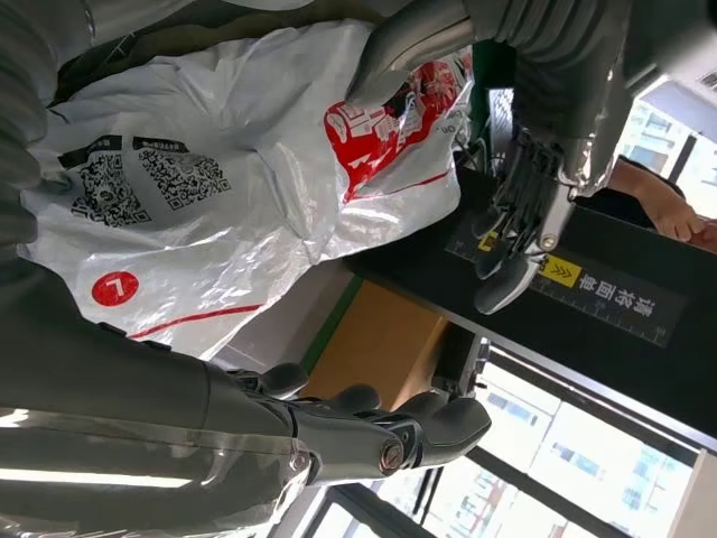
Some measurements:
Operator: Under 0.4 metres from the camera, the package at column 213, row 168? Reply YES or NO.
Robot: YES
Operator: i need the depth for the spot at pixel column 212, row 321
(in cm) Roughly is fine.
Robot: 27 centimetres
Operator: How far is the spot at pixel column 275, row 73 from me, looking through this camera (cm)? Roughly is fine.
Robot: 25 centimetres
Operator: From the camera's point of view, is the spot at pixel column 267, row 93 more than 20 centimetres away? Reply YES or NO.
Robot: YES
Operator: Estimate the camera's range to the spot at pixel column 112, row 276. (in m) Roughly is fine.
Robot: 0.22 metres
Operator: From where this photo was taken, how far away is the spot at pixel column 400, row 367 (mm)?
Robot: 596 millimetres
